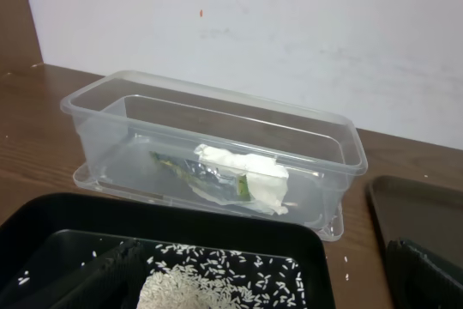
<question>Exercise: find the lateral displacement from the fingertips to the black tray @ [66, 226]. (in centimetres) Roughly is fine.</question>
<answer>19 to the left</answer>
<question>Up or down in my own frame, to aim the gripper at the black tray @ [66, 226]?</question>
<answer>down</answer>
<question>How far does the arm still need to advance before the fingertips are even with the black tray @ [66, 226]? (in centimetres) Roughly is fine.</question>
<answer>14</answer>
